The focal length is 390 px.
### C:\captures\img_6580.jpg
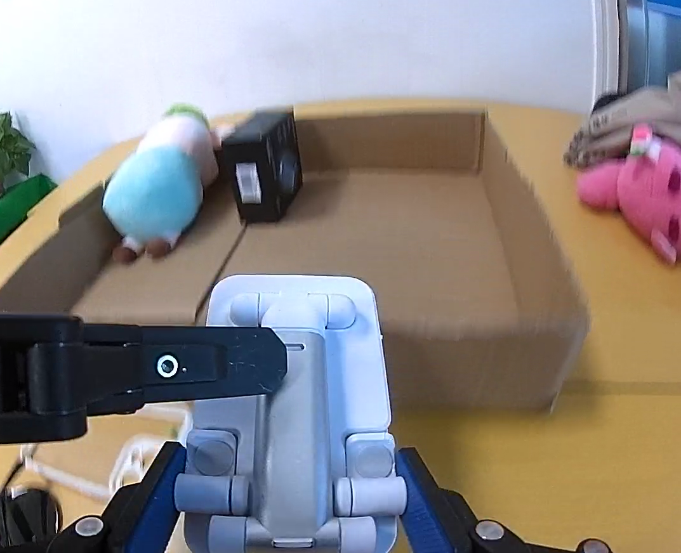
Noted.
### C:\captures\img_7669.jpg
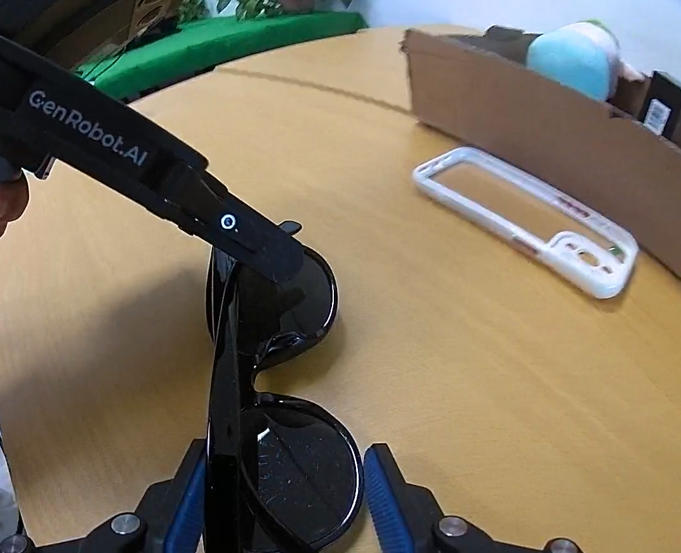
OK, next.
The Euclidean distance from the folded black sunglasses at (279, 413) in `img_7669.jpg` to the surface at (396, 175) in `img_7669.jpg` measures 206 millimeters.
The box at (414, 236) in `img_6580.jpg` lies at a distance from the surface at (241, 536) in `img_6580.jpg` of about 315 millimeters.
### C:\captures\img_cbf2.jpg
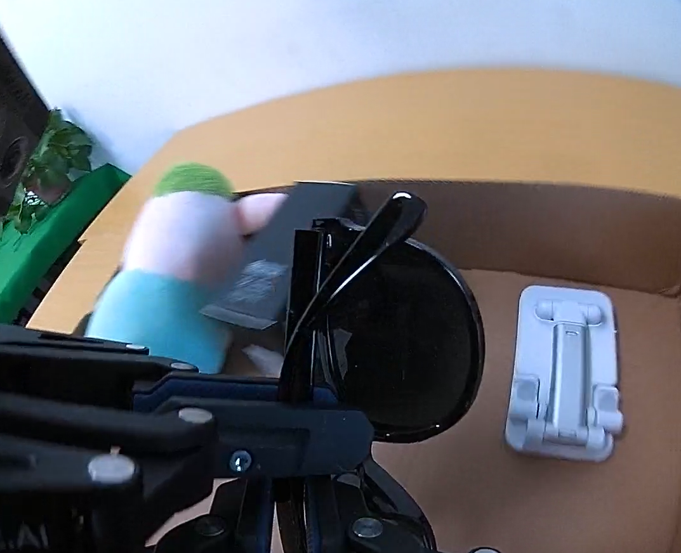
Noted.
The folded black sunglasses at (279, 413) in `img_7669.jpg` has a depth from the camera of 130 millimeters.
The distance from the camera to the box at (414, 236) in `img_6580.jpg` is 365 millimeters.
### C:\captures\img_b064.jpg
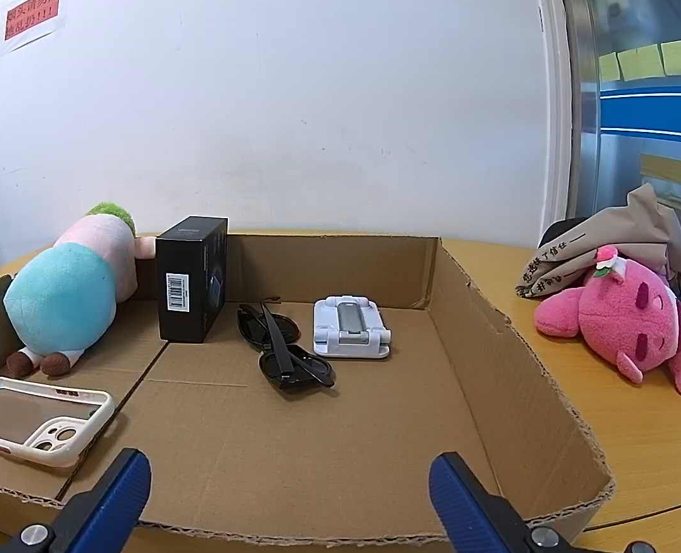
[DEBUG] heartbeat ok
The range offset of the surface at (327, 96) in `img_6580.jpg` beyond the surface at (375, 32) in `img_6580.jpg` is 116 millimeters.
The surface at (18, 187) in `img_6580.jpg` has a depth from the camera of 972 millimeters.
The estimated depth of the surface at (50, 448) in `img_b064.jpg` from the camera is 180 millimeters.
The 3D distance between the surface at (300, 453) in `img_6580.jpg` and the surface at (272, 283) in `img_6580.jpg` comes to 68 millimeters.
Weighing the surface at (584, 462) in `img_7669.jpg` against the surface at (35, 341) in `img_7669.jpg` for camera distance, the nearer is the surface at (584, 462) in `img_7669.jpg`.
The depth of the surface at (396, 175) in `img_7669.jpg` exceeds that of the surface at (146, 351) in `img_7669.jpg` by 107 millimeters.
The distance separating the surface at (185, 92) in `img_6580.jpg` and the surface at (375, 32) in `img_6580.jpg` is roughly 502 millimeters.
